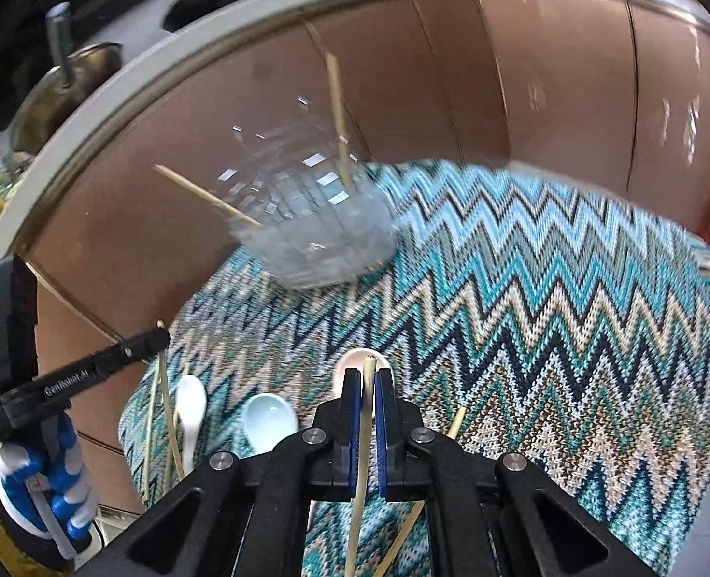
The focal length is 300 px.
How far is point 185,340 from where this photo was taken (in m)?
0.350

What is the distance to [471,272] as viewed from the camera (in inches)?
9.79

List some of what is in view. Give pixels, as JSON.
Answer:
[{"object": "pot", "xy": [65, 92]}, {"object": "chopstick", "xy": [362, 464]}]

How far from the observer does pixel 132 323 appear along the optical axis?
0.383 metres

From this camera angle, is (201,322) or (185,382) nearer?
(185,382)

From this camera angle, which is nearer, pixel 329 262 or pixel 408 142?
pixel 329 262

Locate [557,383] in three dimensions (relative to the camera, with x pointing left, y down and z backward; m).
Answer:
(-0.137, 0.064, -0.161)

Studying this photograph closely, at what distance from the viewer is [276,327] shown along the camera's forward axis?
298mm

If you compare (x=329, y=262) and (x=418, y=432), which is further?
(x=329, y=262)

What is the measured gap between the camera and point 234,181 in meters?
0.414

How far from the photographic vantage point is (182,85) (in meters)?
0.290

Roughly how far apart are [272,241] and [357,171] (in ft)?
0.320

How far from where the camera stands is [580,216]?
0.764 feet

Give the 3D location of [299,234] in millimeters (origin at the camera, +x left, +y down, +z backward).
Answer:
(48, -46, -251)

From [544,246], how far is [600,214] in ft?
0.290

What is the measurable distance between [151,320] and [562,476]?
54.8 cm

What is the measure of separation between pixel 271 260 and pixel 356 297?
0.091m

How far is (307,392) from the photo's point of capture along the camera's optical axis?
0.237 meters
